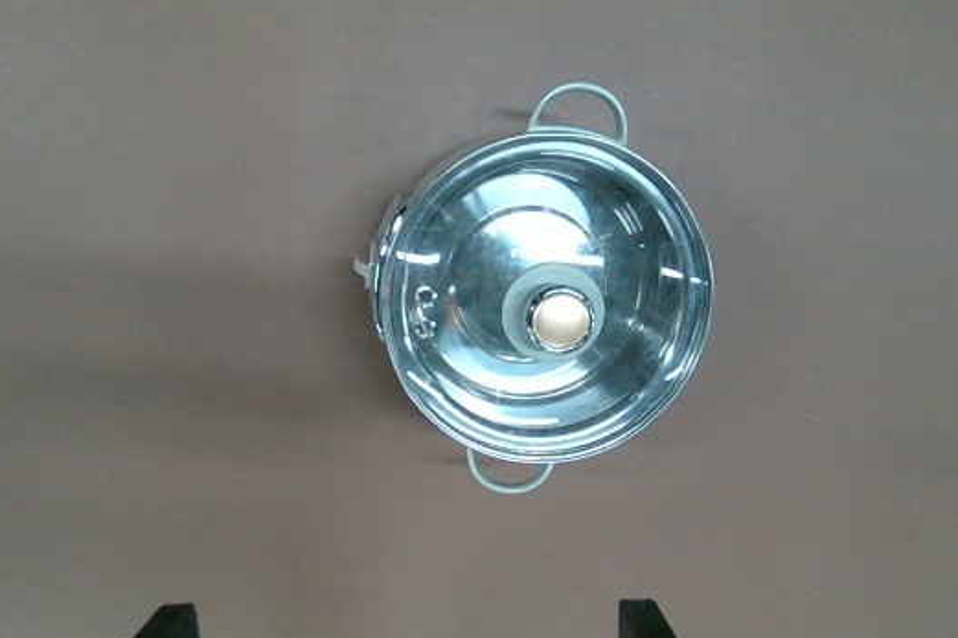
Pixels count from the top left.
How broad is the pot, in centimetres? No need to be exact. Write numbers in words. Twenty-five centimetres
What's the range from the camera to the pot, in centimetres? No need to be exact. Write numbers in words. Forty-seven centimetres
